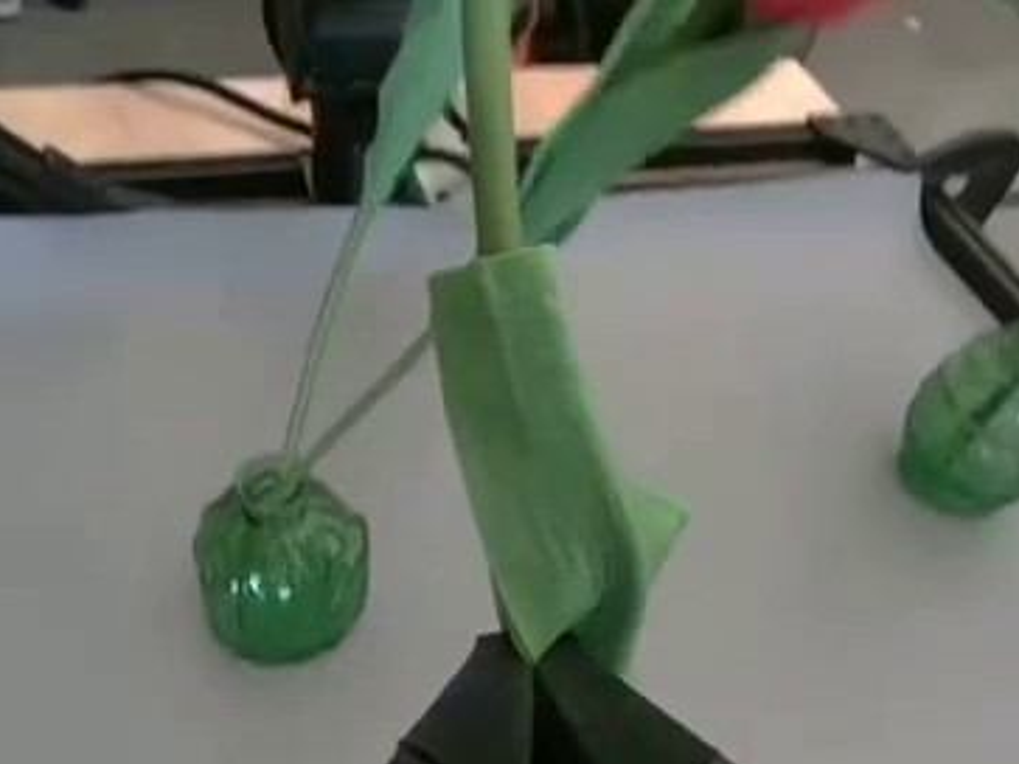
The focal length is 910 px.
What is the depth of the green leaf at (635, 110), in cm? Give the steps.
Physical size ≈ 1.5 cm
Endpoints: (613, 84), (664, 144)
Size in pixels = sqrt((664 - 613)^2 + (144 - 84)^2) = 79 px
Depth = focal length * physical size / size in pixels = 910 * 1.5 / 79 = 17.3 cm
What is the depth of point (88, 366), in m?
0.43
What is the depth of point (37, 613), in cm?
36.1
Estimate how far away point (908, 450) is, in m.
0.45
